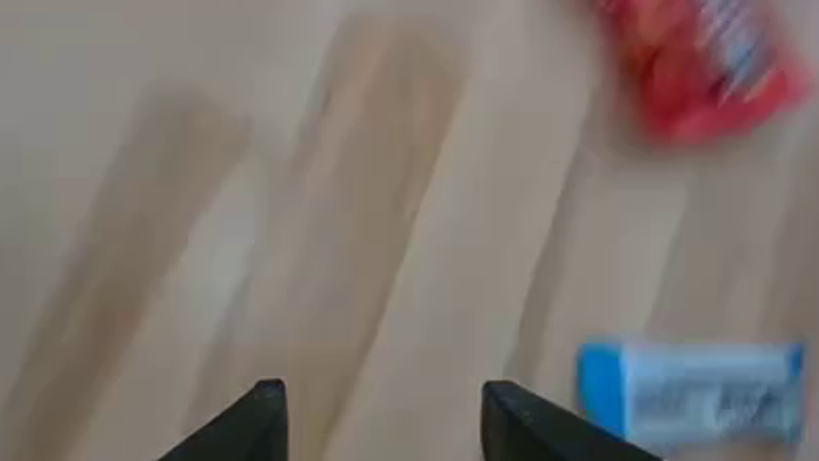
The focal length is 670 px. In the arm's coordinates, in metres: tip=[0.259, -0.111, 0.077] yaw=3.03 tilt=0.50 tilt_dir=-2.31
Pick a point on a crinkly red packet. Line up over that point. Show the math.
Crinkly red packet: at (714, 67)
Going straight down, the gripper lands at: (273, 375)
Offset right in the image: about 0.143 m
Offset up in the image: about 0.098 m
Image right, in the arm's axes = (cos(yaw), sin(yaw)) = (cos(3.03), sin(3.03)) = (-0.994, 0.111)
Image up, in the arm's axes = (-sin(yaw), cos(yaw)) = (-0.111, -0.994)
Move = offset right * image right + offset up * image up = 0.143 * (-0.994, 0.111) + 0.098 * (-0.111, -0.994) = (-0.153, -0.082) m
New position = tip + move = (0.259, -0.111) + (-0.153, -0.082) = (0.106, -0.193) m
Distance to move = sqrt((-0.153)^2 + (-0.082)^2) = 0.174 m
Lined up already (within 0.02 m)? 0.174 >= 0.02, so no
